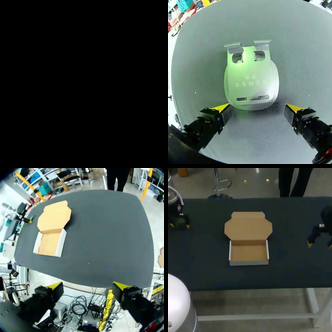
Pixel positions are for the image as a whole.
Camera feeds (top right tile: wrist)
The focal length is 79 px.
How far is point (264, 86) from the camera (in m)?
0.098
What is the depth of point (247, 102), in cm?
9.6
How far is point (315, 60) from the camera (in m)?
0.123
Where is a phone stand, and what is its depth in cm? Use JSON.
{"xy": [250, 81], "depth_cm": 9.7}
